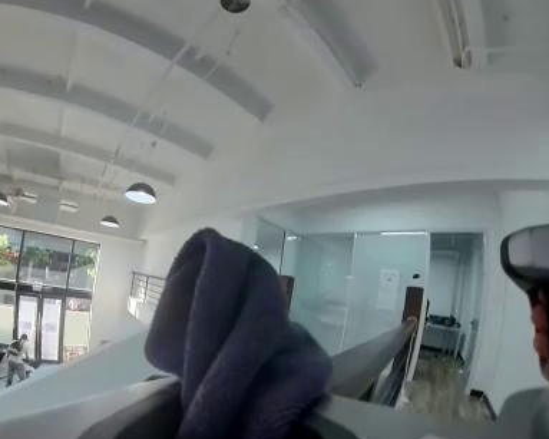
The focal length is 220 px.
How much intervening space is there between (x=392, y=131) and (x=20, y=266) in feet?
25.39

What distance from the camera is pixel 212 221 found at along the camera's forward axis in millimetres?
3494

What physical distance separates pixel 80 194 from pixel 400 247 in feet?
23.17

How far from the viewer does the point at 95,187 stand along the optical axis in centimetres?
428.6

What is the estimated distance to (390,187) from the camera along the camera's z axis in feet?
6.19

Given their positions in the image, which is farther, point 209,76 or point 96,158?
point 96,158

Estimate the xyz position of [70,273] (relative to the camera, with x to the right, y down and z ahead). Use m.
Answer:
(-5.549, 1.195, 4.206)

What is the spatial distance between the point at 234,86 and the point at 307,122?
982 millimetres

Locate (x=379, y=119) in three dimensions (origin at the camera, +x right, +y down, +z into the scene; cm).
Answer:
(101.0, -96.6, 209.3)

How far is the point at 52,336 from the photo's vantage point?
3.35 meters

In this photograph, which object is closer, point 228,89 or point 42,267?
point 228,89

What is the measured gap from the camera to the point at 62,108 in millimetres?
2252

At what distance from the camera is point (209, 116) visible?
3.08 m

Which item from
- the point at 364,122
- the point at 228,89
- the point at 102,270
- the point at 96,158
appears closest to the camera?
the point at 364,122

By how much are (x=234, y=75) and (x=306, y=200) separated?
1.68m

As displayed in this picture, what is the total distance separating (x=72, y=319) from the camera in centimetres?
395.1

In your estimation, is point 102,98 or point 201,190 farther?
point 201,190

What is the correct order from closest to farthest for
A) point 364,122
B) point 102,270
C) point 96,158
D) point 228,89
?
1. point 364,122
2. point 228,89
3. point 96,158
4. point 102,270

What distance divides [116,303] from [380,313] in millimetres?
6604

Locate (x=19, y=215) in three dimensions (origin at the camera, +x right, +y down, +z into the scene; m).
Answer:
(-5.964, -0.574, 3.098)

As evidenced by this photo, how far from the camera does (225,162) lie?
351.0cm

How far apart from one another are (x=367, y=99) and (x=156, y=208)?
4863 millimetres

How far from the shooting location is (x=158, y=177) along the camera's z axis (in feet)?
13.82
